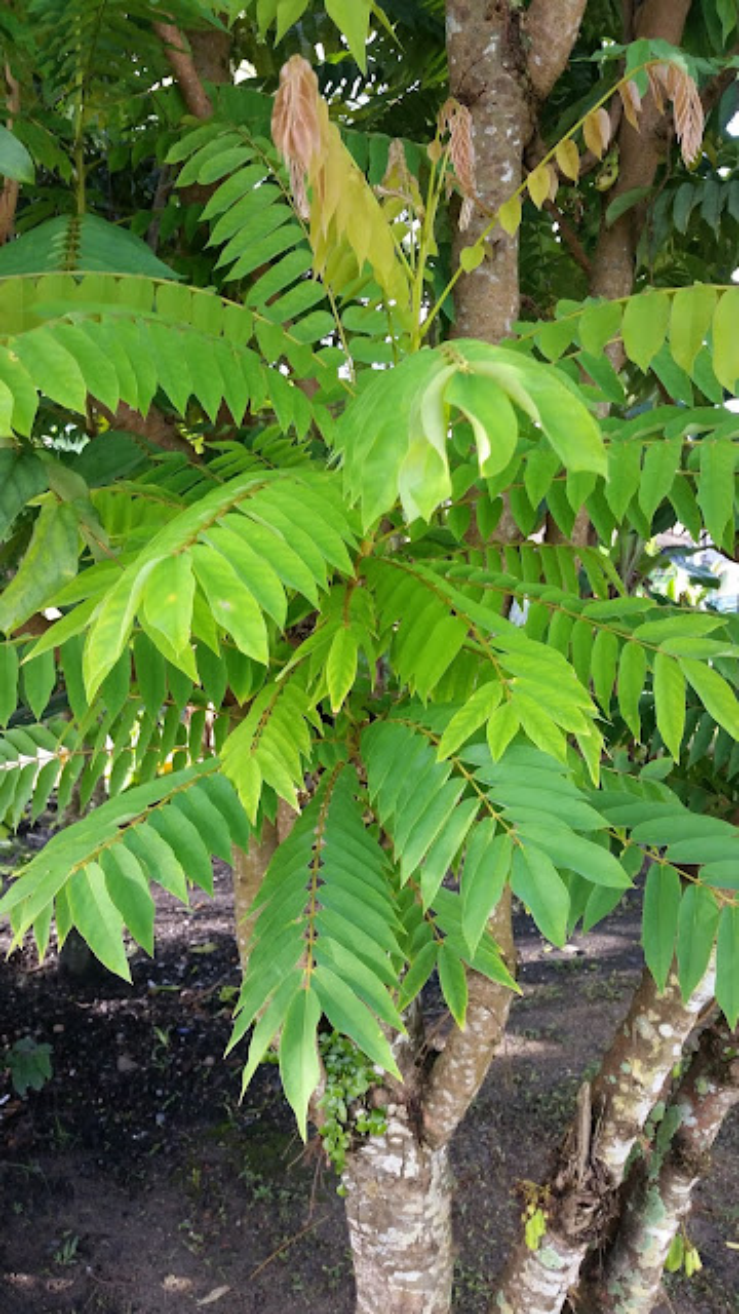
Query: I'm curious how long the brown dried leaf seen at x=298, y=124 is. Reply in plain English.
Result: It comes to about 0.098 meters.
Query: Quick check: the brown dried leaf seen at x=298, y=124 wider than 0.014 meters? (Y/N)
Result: Y
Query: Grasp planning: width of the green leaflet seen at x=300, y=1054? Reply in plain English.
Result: My estimate is 0.022 meters.
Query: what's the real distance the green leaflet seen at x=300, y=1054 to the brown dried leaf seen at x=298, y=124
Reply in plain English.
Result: I get 0.559 meters.
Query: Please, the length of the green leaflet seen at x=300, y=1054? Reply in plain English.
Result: I make the green leaflet seen at x=300, y=1054 about 0.084 meters.
